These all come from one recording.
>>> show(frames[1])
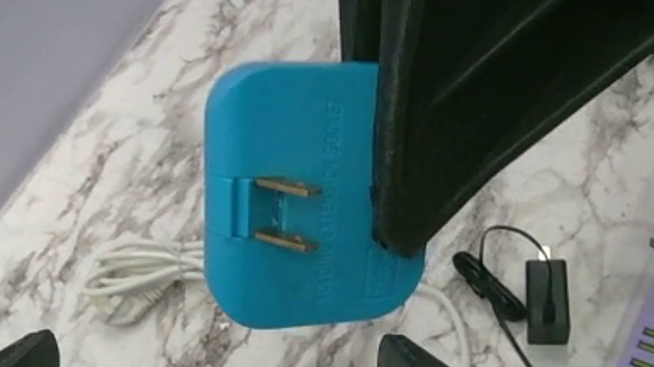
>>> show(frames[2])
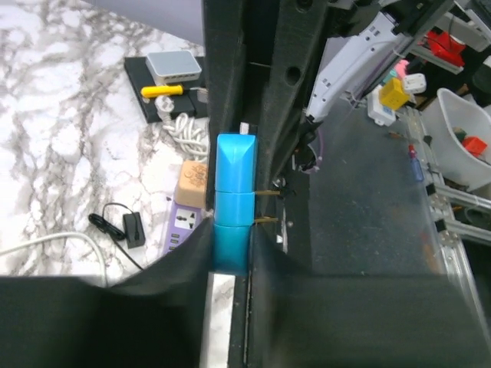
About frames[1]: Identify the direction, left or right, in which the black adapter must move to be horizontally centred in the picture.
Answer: Left.
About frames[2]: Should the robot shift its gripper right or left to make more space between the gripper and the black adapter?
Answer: Right.
